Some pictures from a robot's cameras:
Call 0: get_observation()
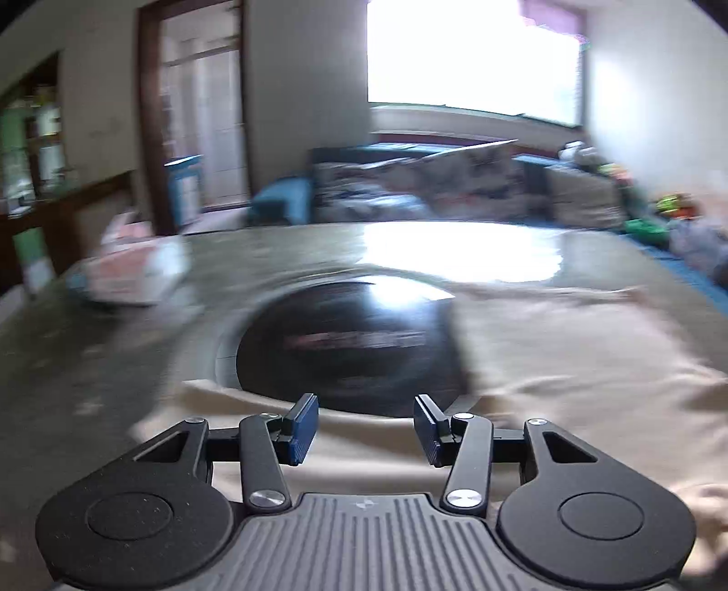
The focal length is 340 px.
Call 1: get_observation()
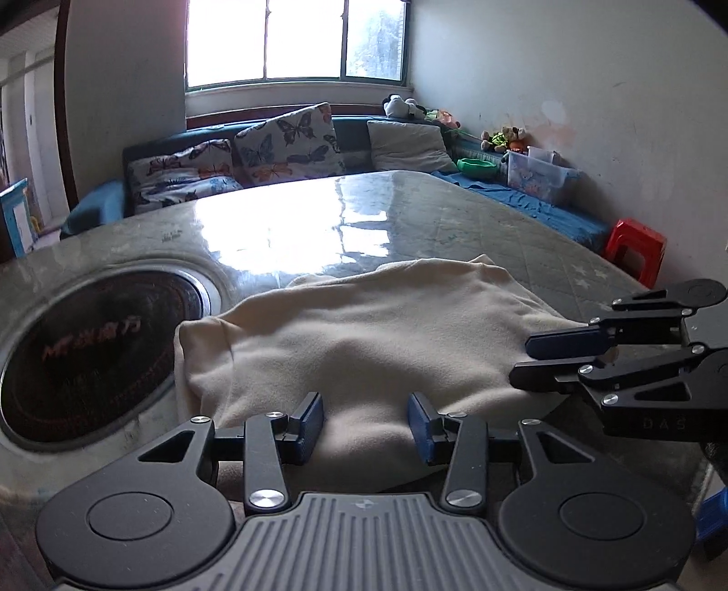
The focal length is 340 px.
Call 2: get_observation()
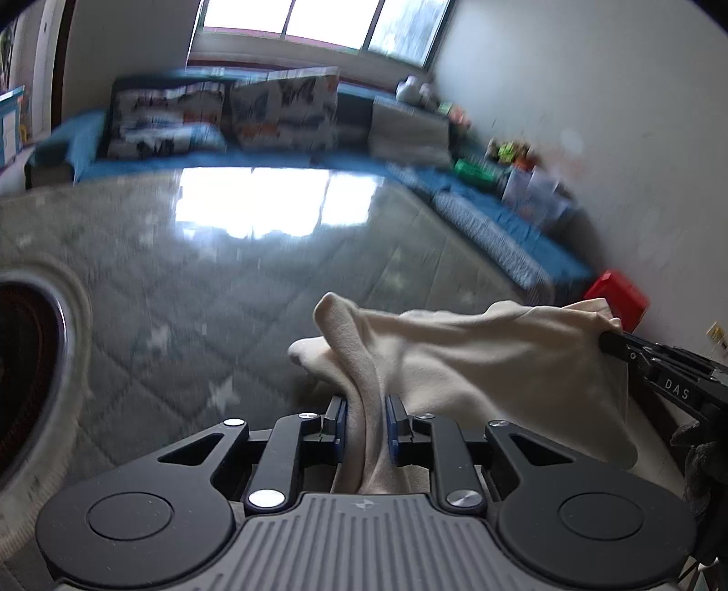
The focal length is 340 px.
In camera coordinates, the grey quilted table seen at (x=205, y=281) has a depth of 27.6 cm.
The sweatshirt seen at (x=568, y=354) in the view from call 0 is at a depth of 26.4 cm.
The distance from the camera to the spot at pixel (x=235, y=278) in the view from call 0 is 41.0 cm.
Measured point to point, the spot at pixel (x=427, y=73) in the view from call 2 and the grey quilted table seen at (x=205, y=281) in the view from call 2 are 316.8 cm apart.
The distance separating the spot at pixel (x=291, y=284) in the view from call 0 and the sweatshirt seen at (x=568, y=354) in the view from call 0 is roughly 30.6 cm.
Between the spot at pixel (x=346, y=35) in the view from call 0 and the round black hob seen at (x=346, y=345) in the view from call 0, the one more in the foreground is the round black hob seen at (x=346, y=345) in the view from call 0.
